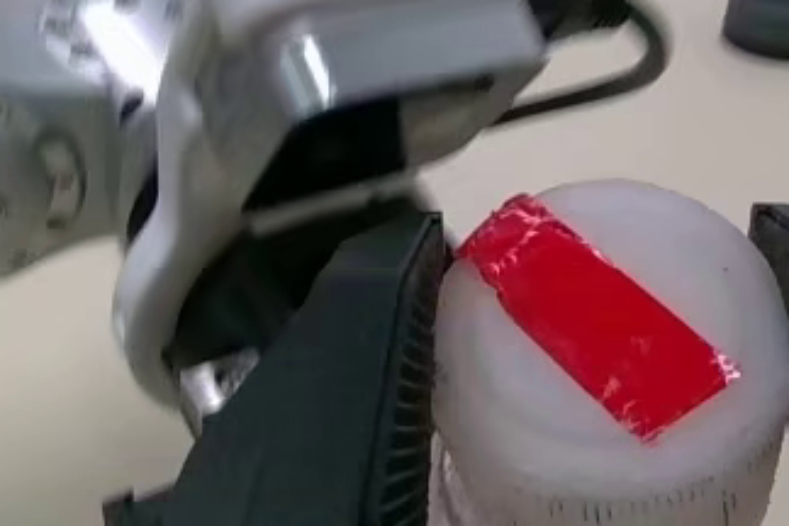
Turned upside down by a half turn, would the image show the white cap at 602,515 in its left half? yes
If you scatter-plot the objects' pixel coordinates on matplotlib's default y-up axes without inverting them, which of the red strip or the white cap at 602,515 is plotted higher? the white cap
What sign is the red strip's horizontal offset from centre if leftward counts as positive, positive or negative? negative
Measuring sideways from the white cap at 602,515, which edge of the frame, left or right, could a ruler reach only in the longest distance? left
If this photo were rotated 180 degrees, which side would the red strip be on, left or right? left
